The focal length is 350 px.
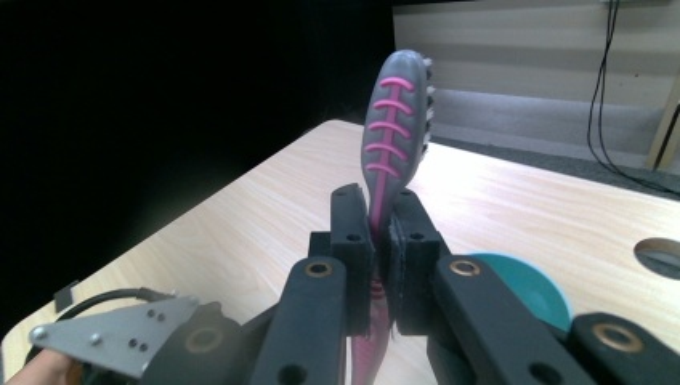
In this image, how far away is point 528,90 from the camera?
4.634 ft

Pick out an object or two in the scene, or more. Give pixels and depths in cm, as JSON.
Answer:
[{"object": "pink-and-grey toothbrush", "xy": [393, 137], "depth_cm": 8.3}]

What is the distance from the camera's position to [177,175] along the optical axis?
108.3 cm

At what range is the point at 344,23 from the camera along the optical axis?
1375mm

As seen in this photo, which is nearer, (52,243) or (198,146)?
(52,243)

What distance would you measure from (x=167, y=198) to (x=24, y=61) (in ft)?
1.54

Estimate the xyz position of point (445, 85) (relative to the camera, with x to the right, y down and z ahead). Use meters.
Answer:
(0.504, -0.506, 1.658)

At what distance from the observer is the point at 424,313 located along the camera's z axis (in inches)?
3.25

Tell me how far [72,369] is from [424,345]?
0.26 metres

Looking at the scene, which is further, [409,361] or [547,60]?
[547,60]

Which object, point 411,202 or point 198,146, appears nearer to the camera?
point 411,202

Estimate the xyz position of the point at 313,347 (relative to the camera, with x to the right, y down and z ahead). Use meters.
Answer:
(-0.004, 0.023, 0.051)

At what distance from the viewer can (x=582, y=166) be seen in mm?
1393

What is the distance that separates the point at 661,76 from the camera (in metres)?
1.11

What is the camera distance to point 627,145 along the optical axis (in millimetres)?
1313

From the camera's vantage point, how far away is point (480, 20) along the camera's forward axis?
1368 mm

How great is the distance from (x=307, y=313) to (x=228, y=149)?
1215 mm

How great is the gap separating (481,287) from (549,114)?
5.617 ft
